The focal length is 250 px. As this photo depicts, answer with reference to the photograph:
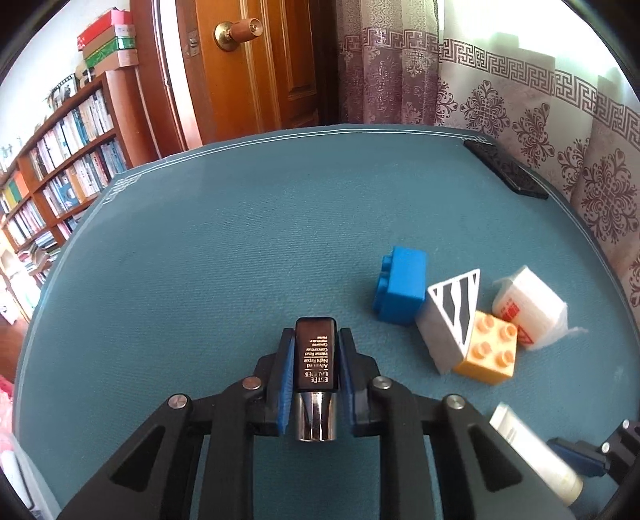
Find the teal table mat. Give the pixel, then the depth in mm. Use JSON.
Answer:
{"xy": [224, 248], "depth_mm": 184}

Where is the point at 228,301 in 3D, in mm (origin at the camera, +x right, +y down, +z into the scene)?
(-57, 18, 152)

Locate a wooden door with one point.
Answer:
(256, 64)

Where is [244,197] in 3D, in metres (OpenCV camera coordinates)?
(-0.070, -0.075, 0.229)

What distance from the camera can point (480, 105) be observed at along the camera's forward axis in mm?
326

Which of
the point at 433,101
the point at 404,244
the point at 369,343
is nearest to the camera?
the point at 369,343

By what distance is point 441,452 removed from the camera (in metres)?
0.053

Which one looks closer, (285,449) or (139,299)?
(285,449)

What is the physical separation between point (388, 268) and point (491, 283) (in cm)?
9.1

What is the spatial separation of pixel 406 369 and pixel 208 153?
395mm

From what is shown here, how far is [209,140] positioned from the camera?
0.399 meters

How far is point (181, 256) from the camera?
0.183 meters

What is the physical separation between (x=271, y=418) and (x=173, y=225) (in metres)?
0.216

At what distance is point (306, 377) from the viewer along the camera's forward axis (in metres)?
0.099

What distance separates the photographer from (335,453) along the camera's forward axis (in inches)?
3.67

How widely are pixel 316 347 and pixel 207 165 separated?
0.309 metres

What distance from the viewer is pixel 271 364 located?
9.6 cm

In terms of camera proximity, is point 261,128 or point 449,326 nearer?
point 449,326

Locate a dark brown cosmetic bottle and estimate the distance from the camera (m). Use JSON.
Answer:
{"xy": [315, 356], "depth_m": 0.104}

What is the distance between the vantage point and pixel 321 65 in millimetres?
598

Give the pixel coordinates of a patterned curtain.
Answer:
(520, 92)

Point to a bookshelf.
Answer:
(60, 168)
